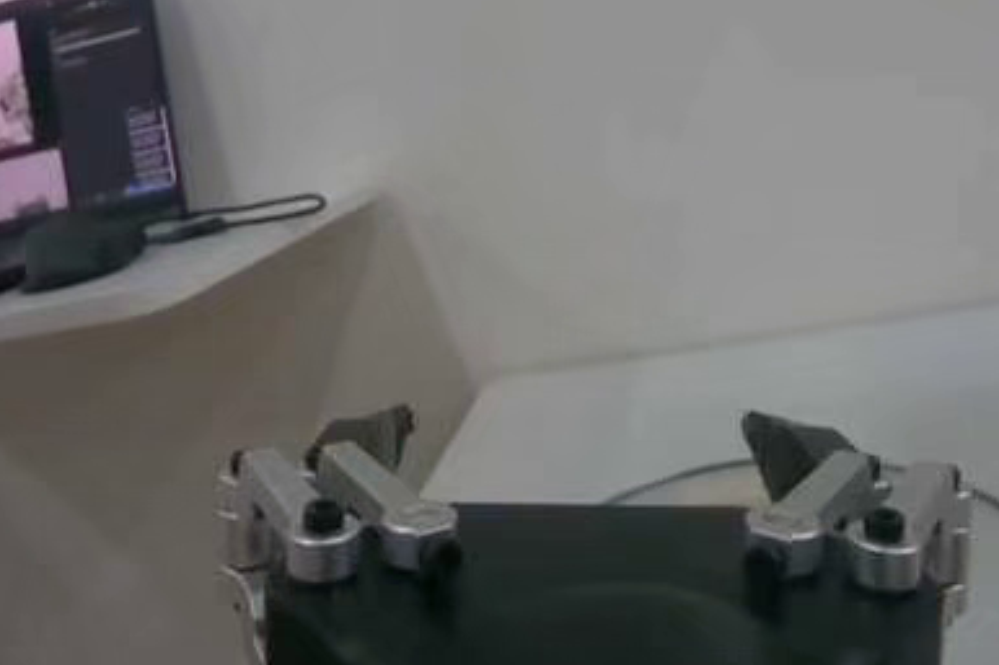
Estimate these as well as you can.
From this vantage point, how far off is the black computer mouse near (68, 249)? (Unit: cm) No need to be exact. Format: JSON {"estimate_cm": 54}
